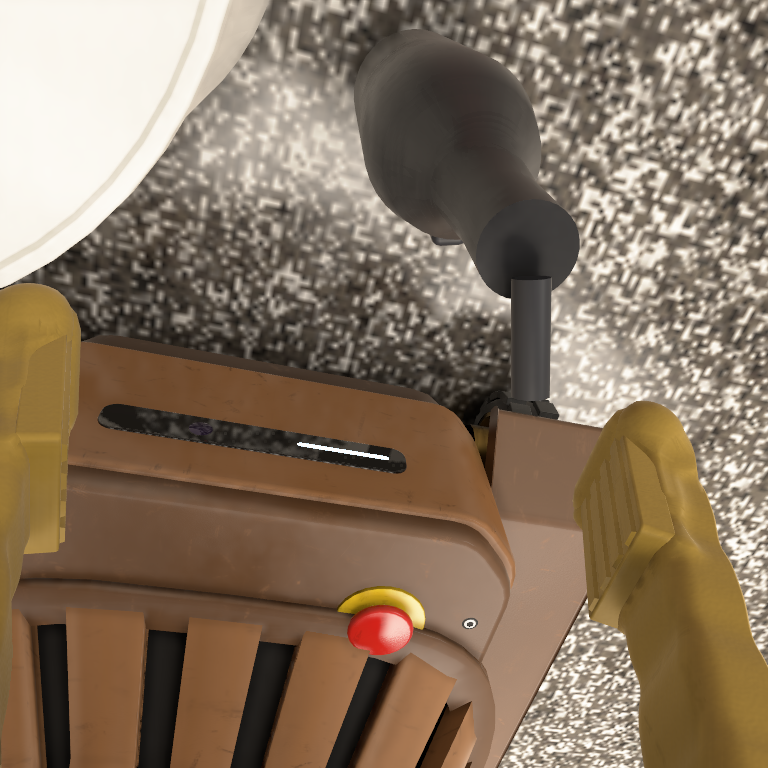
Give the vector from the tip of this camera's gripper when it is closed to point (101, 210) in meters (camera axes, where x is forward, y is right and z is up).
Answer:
(0.061, -0.075, 0.055)

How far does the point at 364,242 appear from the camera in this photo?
455 millimetres

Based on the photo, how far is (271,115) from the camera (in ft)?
1.350

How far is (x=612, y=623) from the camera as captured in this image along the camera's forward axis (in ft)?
0.376

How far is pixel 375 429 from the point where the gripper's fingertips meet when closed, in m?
0.256

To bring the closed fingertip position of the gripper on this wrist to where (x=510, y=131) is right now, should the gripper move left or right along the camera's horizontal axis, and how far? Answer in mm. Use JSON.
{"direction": "right", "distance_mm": 49}

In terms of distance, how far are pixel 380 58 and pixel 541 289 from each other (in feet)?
0.722

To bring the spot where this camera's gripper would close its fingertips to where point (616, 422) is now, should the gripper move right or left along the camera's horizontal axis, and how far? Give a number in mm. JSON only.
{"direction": "right", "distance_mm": 52}

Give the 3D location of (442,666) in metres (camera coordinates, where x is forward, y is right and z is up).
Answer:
(0.365, 0.031, -0.151)

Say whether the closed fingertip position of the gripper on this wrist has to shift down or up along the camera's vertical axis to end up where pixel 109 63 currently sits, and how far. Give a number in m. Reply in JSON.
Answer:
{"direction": "up", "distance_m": 0.089}

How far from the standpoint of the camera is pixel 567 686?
0.707 metres

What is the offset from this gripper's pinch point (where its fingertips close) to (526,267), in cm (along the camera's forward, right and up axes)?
(3.6, 4.2, 3.4)

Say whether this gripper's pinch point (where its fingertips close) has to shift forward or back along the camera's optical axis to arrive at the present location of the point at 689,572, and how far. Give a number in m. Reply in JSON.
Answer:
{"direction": "back", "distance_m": 0.035}

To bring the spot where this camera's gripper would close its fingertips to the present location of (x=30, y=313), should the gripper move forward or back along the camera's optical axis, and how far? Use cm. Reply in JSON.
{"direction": "back", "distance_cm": 2.7}

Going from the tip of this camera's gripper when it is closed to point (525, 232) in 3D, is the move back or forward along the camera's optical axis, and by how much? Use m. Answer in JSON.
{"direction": "forward", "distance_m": 0.032}

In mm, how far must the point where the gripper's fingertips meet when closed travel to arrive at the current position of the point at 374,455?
232

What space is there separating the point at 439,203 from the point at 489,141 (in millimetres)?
24

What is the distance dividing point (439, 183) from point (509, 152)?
0.023 meters

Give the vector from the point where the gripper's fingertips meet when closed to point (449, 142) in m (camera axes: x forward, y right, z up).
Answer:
(0.088, 0.028, 0.084)

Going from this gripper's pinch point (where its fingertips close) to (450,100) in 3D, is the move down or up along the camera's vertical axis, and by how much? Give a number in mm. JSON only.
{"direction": "up", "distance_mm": 102}
